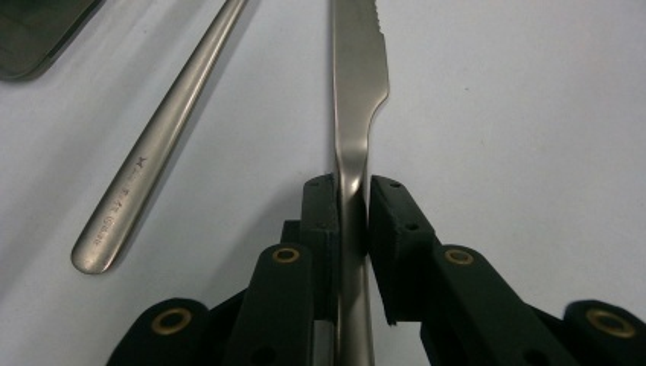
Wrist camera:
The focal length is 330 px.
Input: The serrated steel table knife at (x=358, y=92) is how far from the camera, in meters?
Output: 0.119 meters, roughly.
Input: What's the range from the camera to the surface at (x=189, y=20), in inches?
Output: 4.7 inches from the camera.
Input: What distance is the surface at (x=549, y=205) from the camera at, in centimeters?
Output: Around 12.1 centimeters.
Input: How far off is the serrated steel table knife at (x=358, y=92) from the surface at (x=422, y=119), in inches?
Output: That's roughly 1.0 inches.
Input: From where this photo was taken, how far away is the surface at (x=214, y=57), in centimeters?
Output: 11.8 centimeters from the camera.
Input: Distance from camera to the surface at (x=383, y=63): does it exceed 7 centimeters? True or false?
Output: true
